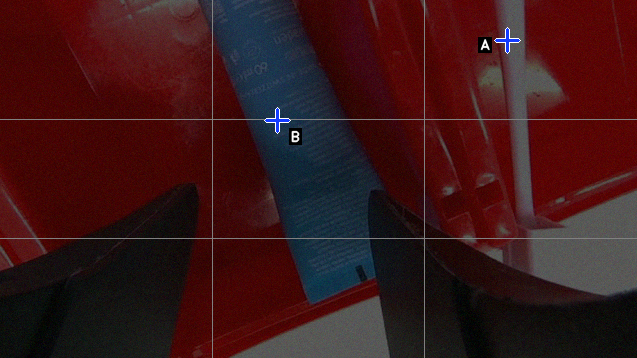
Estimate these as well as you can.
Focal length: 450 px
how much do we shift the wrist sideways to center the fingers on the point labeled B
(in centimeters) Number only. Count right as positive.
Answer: -0.2
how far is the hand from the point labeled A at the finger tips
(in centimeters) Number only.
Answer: 10.0
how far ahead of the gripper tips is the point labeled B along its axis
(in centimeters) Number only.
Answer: 2.4
